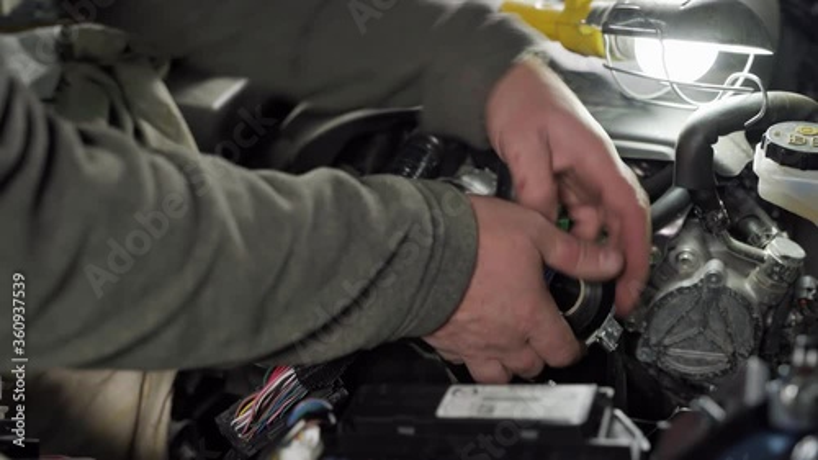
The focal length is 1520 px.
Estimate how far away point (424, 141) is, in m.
1.124
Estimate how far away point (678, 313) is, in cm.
101.5
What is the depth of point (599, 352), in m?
1.043
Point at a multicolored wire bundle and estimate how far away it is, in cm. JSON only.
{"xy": [269, 401], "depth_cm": 103.4}
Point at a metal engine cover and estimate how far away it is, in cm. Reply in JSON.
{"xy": [701, 328], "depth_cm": 101.1}
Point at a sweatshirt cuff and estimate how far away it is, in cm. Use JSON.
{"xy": [444, 259], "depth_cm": 90.3}
